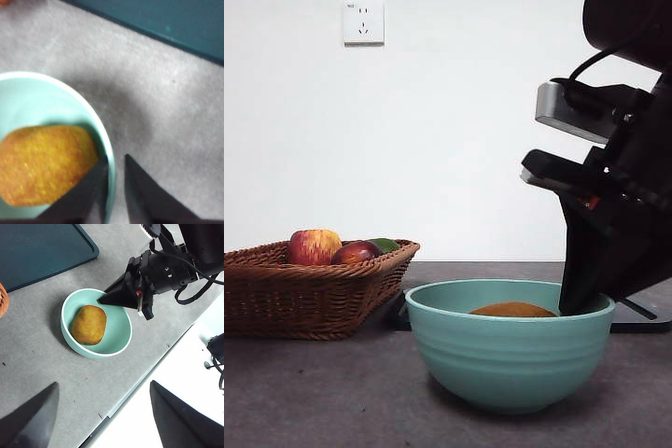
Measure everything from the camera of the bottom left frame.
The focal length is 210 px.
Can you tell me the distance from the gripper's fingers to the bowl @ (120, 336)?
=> About 9.6in straight-line.
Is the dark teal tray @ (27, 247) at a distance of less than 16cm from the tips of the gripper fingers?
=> No
